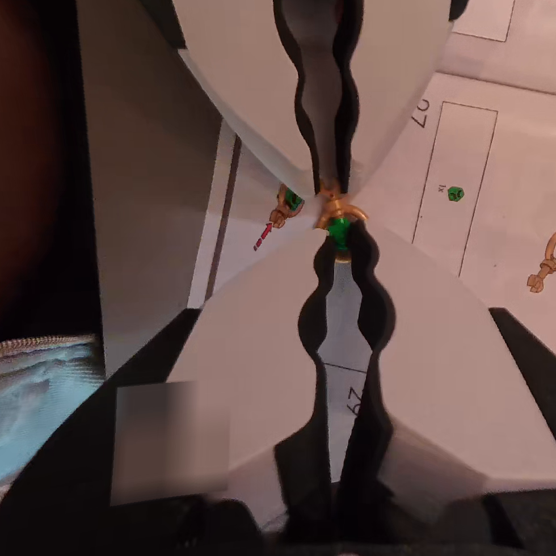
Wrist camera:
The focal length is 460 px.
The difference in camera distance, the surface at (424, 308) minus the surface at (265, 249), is -6.4 cm.
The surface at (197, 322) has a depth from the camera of 9.5 cm.
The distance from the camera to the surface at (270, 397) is 7.7 cm.
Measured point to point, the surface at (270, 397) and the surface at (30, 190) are 17.7 cm apart.
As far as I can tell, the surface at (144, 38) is 16.1 cm from the camera.
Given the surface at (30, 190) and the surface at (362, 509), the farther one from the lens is the surface at (30, 190).
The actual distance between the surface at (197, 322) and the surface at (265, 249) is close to 6.4 cm.
